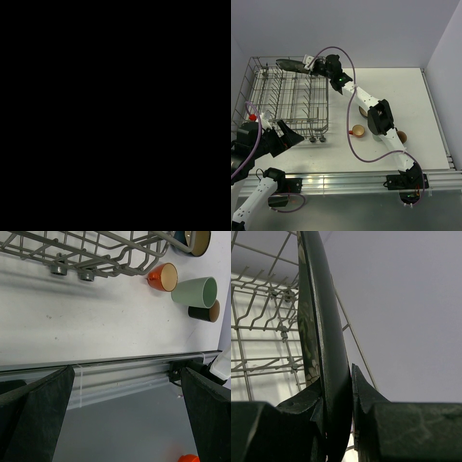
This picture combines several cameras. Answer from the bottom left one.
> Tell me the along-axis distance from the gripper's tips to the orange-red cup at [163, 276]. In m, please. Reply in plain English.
0.317m.
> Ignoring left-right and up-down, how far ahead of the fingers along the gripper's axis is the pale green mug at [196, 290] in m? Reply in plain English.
0.330m from the fingertips.
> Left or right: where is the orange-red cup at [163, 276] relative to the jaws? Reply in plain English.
Going by the photo, right.
